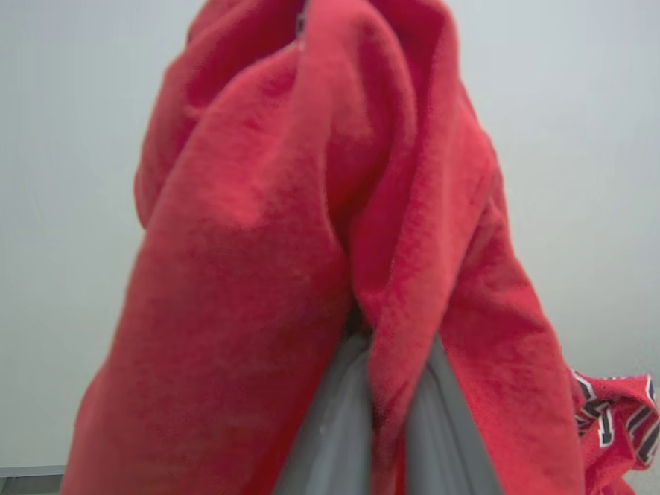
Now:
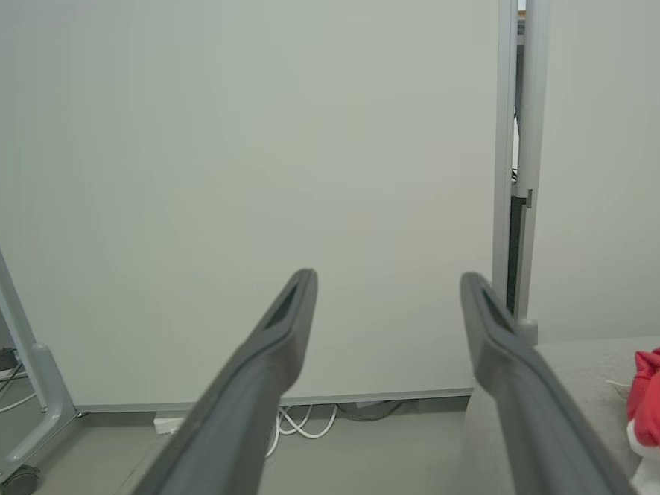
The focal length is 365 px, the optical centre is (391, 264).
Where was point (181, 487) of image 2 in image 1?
on the gripper
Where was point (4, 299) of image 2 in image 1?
out of view
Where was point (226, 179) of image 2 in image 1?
[59, 212]
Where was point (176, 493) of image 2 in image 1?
on the gripper
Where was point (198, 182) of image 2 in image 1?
[22, 212]
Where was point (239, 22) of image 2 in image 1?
[90, 50]
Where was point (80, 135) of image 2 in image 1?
out of view
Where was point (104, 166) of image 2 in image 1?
out of view
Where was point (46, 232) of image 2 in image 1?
out of view
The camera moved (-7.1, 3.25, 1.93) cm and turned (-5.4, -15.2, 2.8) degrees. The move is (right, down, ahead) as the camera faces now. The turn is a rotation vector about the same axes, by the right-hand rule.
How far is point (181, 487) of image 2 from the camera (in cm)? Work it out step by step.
Same point in image 1: it moves with the camera, so can't triangulate
Estimated depth ≈ 5.3 cm
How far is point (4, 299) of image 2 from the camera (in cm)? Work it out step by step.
Same point in image 1: out of view, so can't triangulate
Estimated depth ≈ 70.6 cm
